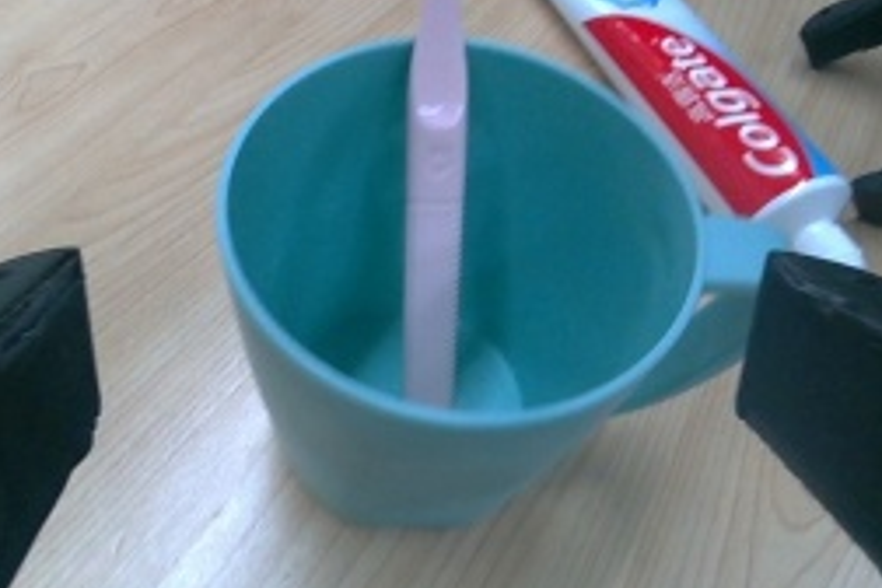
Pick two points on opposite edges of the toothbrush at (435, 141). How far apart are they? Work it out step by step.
Physical size ~ 1.1 cm
Opposite edges: (406, 140), (462, 142)
Apparent size = sqrt((462 - 406)**2 + (142 - 140)**2) = 56 px
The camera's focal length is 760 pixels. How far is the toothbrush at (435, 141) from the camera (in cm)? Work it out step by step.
Distance = focal length * physical size / apparent size = 760 * 1.1 / 56 = 14.9 cm
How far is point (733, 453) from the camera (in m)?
0.22
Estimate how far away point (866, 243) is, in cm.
26.8
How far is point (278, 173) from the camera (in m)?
0.16
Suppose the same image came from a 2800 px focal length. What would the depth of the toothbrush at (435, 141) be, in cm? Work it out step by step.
Distance = focal length * physical size / apparent size = 2800 * 1.1 / 56 = 55.0 cm
